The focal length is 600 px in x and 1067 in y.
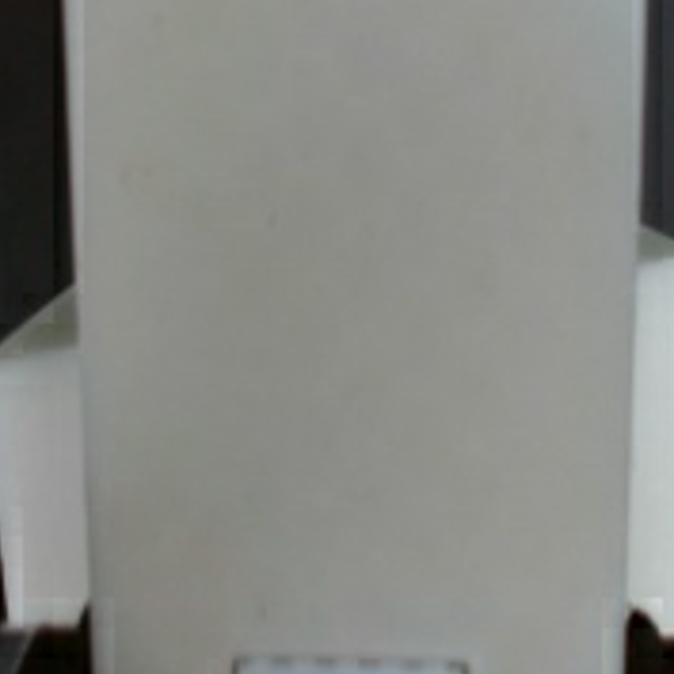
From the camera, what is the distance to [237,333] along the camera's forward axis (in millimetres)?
66

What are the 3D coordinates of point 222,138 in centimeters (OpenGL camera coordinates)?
(-1.2, 1.2, -6.4)

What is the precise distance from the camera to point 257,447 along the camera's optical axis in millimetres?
67

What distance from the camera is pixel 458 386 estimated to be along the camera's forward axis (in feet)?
0.22

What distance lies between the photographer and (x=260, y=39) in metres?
0.06

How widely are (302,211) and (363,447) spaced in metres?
0.02

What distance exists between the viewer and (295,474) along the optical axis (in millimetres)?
67

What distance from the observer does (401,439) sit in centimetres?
6.6

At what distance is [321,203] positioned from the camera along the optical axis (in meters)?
0.06

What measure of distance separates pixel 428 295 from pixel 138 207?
32mm

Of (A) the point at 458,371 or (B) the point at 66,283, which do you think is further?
(B) the point at 66,283

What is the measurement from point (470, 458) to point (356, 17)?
3.0 cm

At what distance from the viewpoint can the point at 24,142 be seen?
0.736 feet

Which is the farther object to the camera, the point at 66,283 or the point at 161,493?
the point at 66,283

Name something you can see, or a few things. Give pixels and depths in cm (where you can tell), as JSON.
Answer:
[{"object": "cabinet", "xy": [28, 424]}, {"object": "block", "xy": [352, 310], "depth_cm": 6.5}]

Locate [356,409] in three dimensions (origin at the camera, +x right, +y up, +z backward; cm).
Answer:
(0.2, -0.4, -6.6)

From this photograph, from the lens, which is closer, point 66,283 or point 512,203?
point 512,203

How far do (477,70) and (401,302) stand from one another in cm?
1.6
